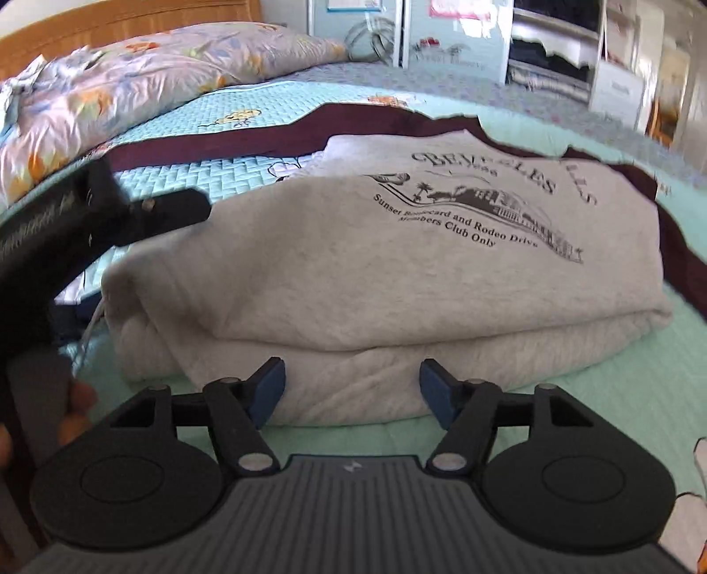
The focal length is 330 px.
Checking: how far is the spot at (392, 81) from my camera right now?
About 91.3 cm from the camera.
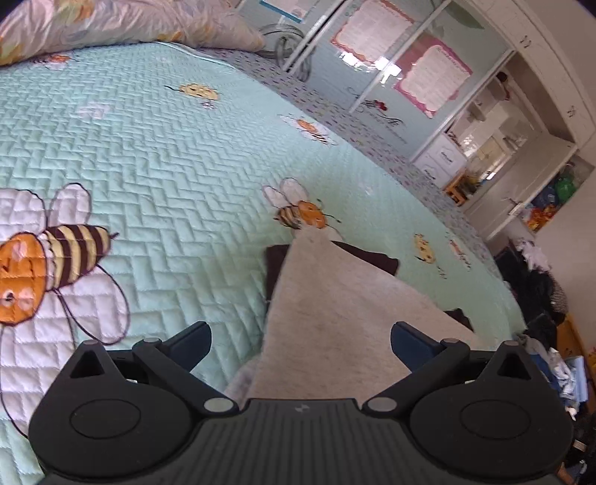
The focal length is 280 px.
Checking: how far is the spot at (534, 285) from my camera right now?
About 149.8 cm from the camera.
